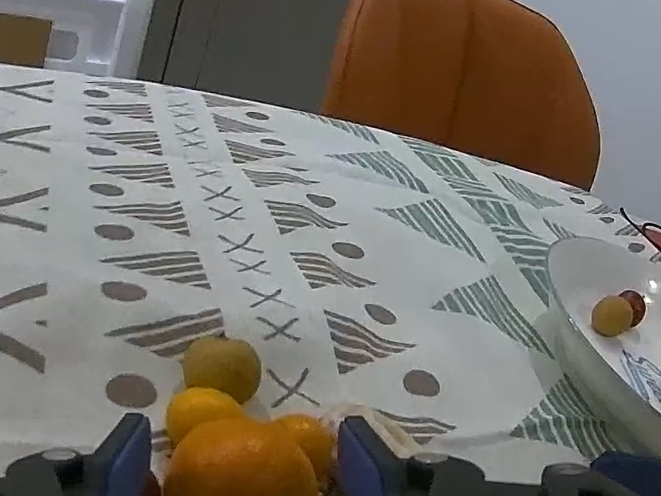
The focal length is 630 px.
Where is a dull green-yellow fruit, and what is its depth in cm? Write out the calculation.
Pixel: (219, 364)
Edges: (184, 354), (261, 378)
Size in pixels = √((261 − 184)² + (378 − 354)²) = 81 px
Real size ≈ 2.9 cm
Depth = focal length × real size / size in pixels = 630 × 2.9 / 81 = 22.6 cm
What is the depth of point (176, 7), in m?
1.560
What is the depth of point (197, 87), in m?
1.704
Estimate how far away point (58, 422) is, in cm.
19.9
